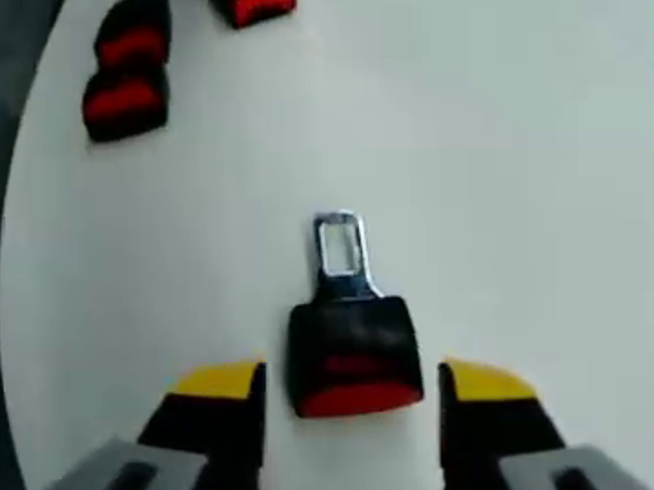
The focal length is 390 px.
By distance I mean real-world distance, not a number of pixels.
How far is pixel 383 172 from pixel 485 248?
0.213ft

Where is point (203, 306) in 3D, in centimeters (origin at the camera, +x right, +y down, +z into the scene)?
(-5.5, 2.9, 16.6)

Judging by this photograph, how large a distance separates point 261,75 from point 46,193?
0.151m

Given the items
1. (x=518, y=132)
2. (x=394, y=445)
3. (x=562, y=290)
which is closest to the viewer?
(x=394, y=445)

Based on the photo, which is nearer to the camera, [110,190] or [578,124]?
[110,190]

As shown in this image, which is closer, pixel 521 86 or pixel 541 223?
pixel 541 223

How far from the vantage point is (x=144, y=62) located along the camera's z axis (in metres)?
0.188

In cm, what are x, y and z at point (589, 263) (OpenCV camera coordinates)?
(14.3, 1.4, 17.7)

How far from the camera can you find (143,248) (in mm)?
174

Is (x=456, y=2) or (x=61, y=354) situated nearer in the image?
(x=61, y=354)

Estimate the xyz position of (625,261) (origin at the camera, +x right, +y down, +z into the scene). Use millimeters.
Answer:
(175, 16, 178)

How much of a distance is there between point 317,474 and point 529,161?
0.197 metres

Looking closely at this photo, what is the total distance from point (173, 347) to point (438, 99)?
0.646ft

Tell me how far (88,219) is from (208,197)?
0.070 m

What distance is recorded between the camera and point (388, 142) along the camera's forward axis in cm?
20.0

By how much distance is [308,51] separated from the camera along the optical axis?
0.224 m

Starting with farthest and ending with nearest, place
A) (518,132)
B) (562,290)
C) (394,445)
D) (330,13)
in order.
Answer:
(330,13) → (518,132) → (562,290) → (394,445)

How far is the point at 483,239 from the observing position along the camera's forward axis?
181mm

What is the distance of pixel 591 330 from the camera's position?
0.539 ft

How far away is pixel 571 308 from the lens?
16.8 cm

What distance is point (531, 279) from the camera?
0.174 metres

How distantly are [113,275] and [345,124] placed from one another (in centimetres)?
14.5

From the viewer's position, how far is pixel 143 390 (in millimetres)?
151
